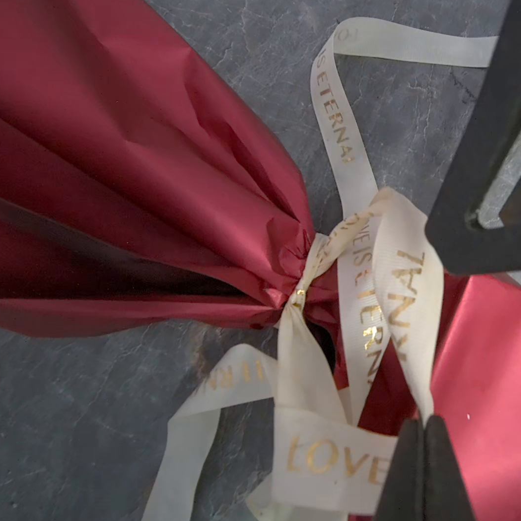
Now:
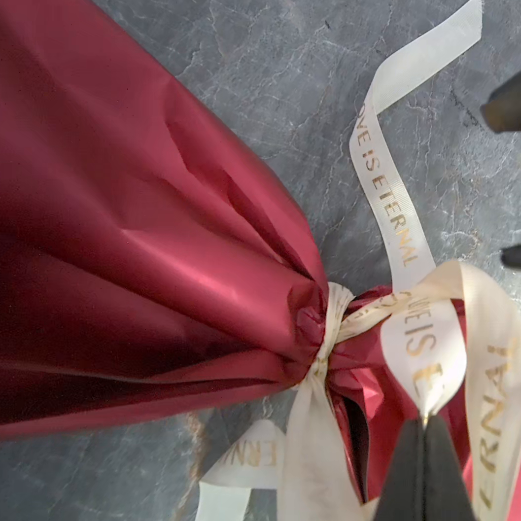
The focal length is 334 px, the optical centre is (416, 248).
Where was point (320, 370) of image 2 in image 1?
[299, 301]
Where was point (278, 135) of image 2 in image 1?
[290, 114]
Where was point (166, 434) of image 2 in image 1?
[175, 366]
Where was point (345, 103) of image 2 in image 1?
[351, 85]
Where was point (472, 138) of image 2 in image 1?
[471, 114]
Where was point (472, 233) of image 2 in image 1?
hidden
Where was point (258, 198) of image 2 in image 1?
[257, 145]
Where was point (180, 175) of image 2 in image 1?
[195, 125]
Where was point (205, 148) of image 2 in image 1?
[216, 103]
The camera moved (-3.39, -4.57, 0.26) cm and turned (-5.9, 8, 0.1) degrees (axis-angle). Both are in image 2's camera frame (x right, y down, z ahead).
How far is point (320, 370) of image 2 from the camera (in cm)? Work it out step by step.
Same point in image 1: (299, 301)
Lens distortion: small, but non-square pixels can throw off triangulation
Depth ≈ 15.2 cm
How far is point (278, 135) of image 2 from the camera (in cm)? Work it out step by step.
Same point in image 1: (290, 114)
Lens distortion: small, but non-square pixels can throw off triangulation
Depth ≈ 20.7 cm
